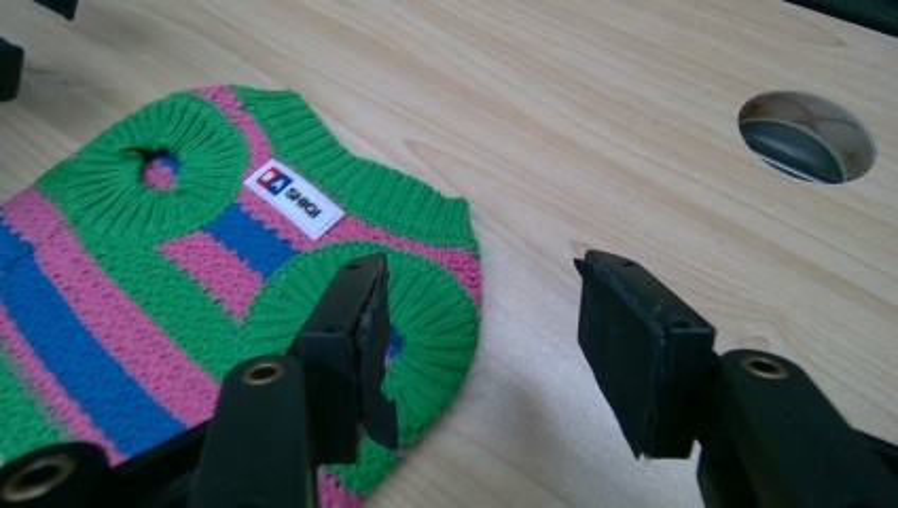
Query: How far does the white label lie from the point of view of this shot?
Result: 162 mm
Query: How wide must the gripper open to fit around the white label?
Result: 14 mm
